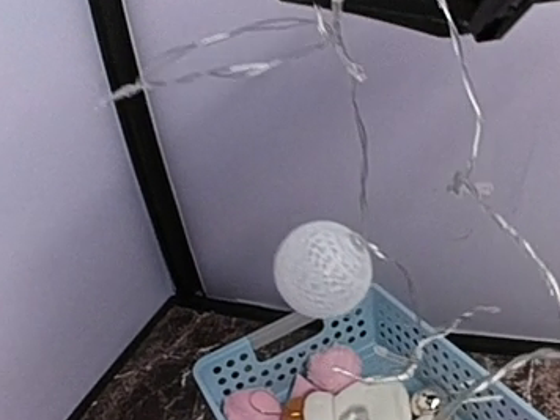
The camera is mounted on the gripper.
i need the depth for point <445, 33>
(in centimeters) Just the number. 21.2
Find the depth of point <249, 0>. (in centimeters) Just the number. 54.3
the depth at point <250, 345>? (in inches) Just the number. 20.5
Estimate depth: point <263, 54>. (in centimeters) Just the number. 56.9
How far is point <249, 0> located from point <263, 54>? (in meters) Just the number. 0.061
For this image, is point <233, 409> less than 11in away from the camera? No.
